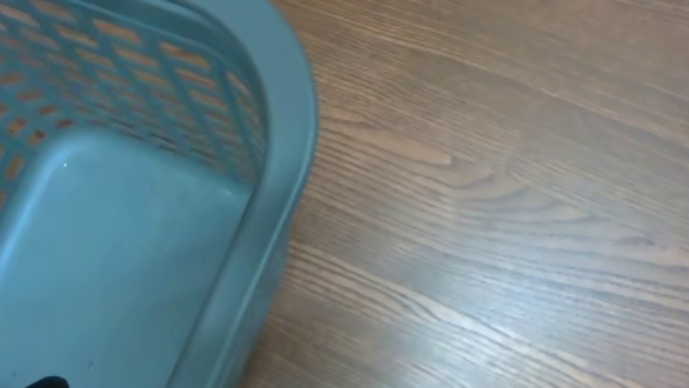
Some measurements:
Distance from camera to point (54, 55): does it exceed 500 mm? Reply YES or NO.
NO
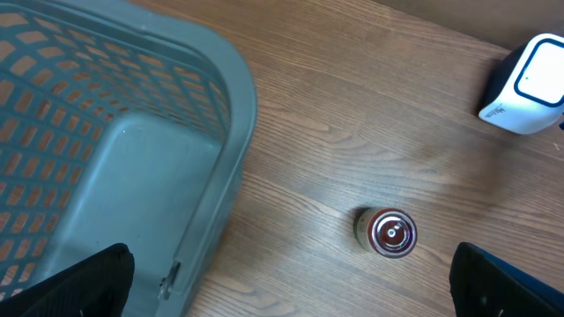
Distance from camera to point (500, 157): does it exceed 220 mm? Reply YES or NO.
YES
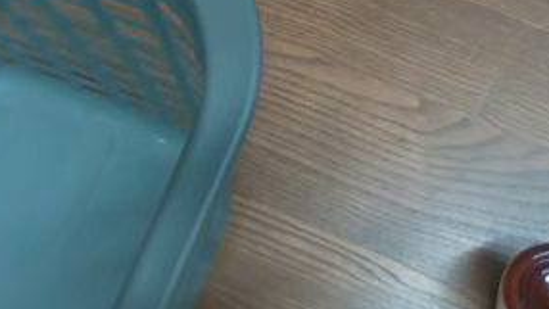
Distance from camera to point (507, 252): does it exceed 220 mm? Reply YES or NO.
YES
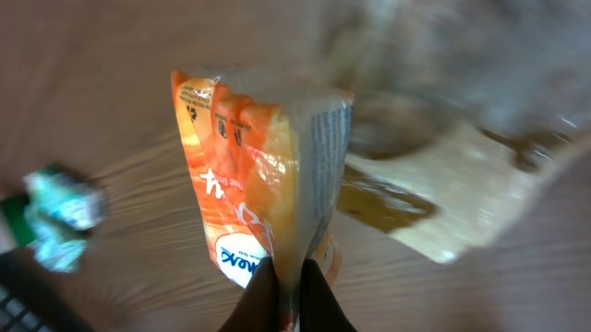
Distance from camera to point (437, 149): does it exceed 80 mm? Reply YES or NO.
YES
